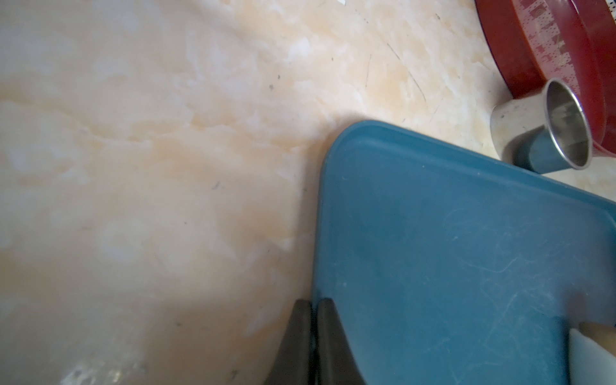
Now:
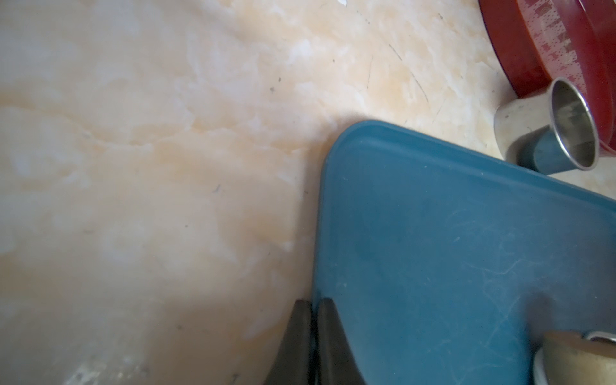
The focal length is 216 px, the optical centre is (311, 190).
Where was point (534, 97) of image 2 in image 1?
[529, 98]
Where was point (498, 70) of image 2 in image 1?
[494, 71]
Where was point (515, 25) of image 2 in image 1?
[510, 26]
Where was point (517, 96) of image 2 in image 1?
[512, 97]
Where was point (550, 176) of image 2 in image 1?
[544, 176]
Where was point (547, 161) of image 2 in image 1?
[542, 160]
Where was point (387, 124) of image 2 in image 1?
[385, 123]
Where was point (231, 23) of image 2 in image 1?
[230, 21]
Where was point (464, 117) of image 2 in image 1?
[461, 117]
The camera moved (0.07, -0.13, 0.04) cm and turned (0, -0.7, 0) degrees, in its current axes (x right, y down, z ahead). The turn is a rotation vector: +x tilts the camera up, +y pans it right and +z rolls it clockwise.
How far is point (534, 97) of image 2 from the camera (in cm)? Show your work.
Match in image 1: (529, 98)
Lens distortion: small
With the camera's turn undone = (529, 98) rotated by (0, 0.7, 0) degrees = (534, 97)
Parallax in x = 534 - 534 = 0 px, too small to triangulate
Depth by eye ≈ 16.9 cm
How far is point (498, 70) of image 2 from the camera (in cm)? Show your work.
Match in image 1: (494, 71)
Lens distortion: small, but non-square pixels can throw off triangulation
Depth by eye ≈ 20.3 cm
